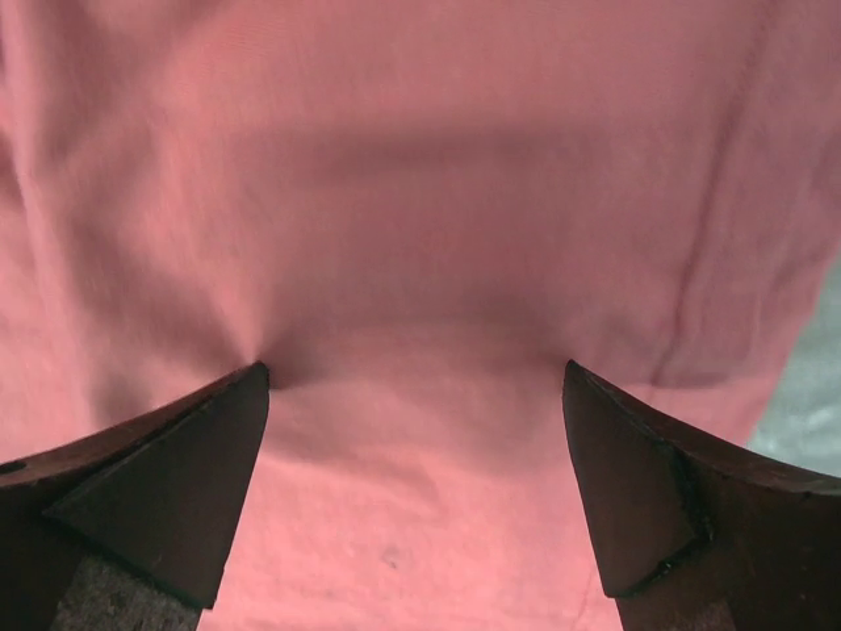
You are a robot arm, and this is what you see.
[INFO] fingertip plane to the fabric seen at column 410, row 204: 2 cm
